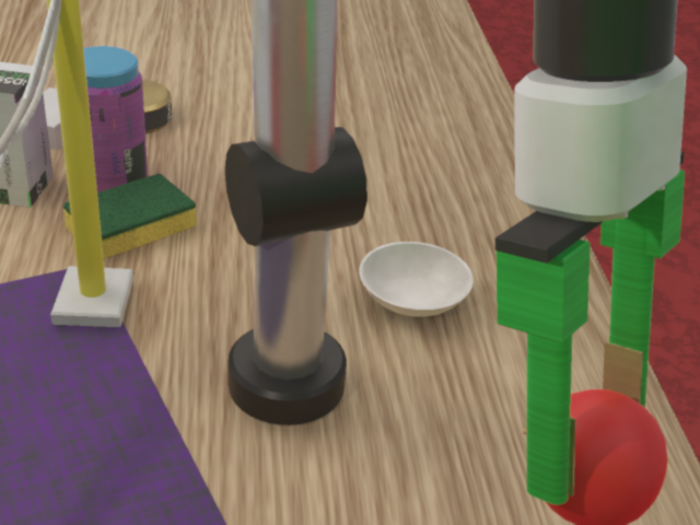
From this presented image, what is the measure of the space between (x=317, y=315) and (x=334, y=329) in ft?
0.447

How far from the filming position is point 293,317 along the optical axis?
0.762 m

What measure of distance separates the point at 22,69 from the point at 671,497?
28.71 inches

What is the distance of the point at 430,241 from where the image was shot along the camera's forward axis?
103.7 centimetres

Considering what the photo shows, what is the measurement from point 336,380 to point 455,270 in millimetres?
213

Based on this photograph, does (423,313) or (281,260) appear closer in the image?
(281,260)

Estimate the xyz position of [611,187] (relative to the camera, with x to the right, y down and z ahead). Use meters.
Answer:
(0.097, -0.028, 0.366)

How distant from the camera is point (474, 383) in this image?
86.2cm

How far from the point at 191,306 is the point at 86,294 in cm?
9.5

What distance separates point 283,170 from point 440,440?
26.7 centimetres

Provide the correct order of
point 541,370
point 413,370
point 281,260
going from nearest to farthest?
point 541,370 < point 281,260 < point 413,370

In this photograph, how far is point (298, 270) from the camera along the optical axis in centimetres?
73.7

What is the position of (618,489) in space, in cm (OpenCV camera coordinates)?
(11.6, 9.8, 42.7)

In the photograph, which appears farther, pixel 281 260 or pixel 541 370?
pixel 281 260

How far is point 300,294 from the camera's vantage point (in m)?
0.751

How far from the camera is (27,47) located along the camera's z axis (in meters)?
1.350

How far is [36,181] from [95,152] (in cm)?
7.6

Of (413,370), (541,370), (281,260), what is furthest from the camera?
(413,370)

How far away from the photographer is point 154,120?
1.173m

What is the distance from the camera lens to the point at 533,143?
374mm

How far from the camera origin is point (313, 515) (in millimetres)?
733

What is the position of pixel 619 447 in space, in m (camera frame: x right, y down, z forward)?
(0.117, 0.080, 0.428)
